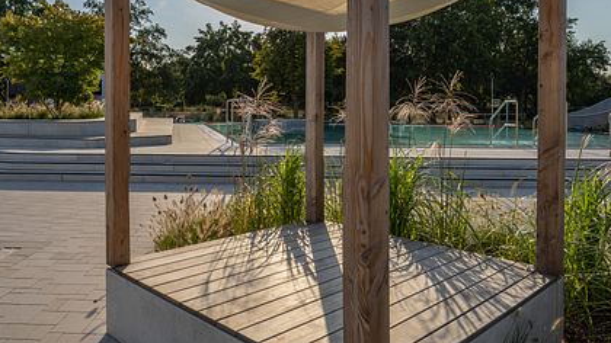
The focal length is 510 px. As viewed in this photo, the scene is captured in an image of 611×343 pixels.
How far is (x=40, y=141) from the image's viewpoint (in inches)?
440

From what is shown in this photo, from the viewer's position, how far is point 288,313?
7.74 feet

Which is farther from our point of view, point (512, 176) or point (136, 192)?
point (512, 176)

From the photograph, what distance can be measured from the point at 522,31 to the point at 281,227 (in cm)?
2599

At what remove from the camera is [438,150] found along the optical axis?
3.92 metres

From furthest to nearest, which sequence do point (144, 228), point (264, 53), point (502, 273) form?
point (264, 53) > point (144, 228) > point (502, 273)

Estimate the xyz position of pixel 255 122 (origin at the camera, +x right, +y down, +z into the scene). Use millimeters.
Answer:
(-663, -646, 6573)

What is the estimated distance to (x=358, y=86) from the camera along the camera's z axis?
152 cm

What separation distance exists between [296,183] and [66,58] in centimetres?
1138

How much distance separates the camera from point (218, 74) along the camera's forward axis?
3198 cm

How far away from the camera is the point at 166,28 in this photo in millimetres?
33311

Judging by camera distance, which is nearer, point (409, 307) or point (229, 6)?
point (409, 307)

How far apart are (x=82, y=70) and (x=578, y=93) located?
77.7ft

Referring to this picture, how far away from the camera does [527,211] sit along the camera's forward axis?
3741mm

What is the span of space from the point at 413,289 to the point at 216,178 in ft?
21.1

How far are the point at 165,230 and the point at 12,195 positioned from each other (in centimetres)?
422

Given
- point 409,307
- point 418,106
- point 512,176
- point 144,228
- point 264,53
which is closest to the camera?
point 409,307

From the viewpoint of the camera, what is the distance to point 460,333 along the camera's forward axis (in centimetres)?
213

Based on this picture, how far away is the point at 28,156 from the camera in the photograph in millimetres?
8869

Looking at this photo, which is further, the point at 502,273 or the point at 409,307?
the point at 502,273

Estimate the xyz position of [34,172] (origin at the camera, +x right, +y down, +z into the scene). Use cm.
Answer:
(-465, 0, 848)

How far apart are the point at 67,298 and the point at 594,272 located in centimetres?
324

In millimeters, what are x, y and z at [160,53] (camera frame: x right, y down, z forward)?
(-9515, -7796, 32317)
